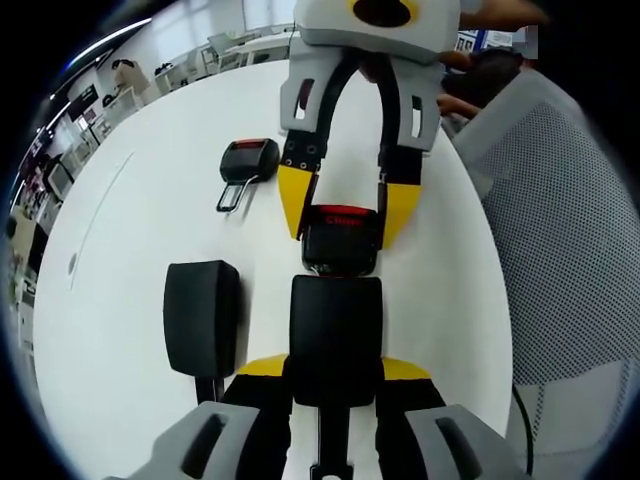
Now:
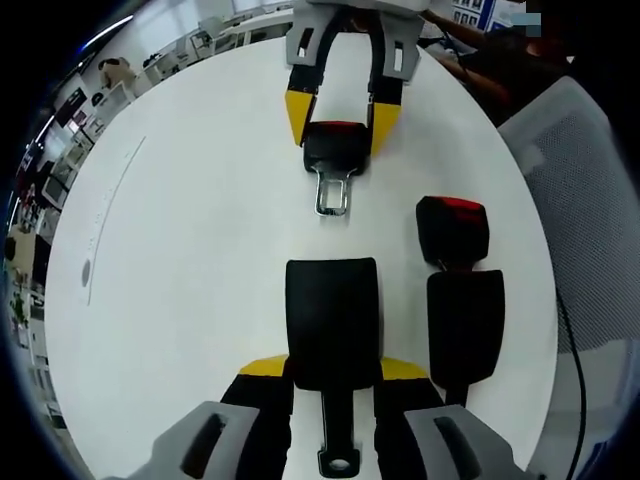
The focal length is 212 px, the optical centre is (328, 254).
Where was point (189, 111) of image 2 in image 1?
[168, 131]
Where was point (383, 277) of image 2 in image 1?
[264, 280]
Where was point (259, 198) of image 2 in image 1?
[190, 209]
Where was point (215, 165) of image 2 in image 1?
[170, 181]
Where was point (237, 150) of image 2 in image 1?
[188, 169]
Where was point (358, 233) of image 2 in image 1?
[251, 240]
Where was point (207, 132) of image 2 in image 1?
[174, 152]
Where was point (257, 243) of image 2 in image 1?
[179, 245]
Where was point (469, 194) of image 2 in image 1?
hidden
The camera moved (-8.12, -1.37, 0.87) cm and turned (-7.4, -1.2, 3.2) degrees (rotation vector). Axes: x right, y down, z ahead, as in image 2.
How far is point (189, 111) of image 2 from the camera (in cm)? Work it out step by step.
Match in image 1: (168, 131)
Lens distortion: too large to triangulate
Estimated depth: about 22.2 cm
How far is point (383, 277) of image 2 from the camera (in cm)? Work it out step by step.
Match in image 1: (264, 280)
Lens distortion: small
Corrected for the turn = (264, 280) rotated by (7.4, 1.2, -3.2) degrees = (270, 256)
Parallax in x = 270 - 383 = -113 px
Pixels from centre = 270 - 328 = -58 px
Depth = (focal length * move right - pixels from centre * move ahead) / parallax = (212 * (-8.12) - (-58) * 0.87) / (-113) = (-1721.44 - (-50.46)) / (-113) = -1670.98 / (-113) = 14.8 cm
